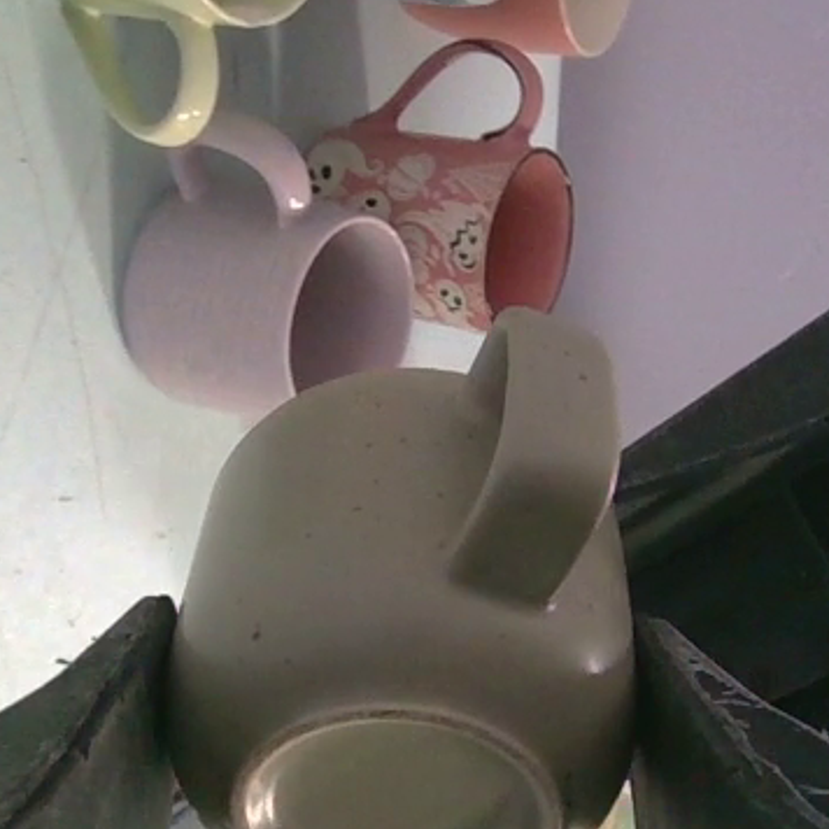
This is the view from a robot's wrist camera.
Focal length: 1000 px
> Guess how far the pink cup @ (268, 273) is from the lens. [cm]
38.2
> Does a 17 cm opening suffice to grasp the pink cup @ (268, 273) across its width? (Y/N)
Y
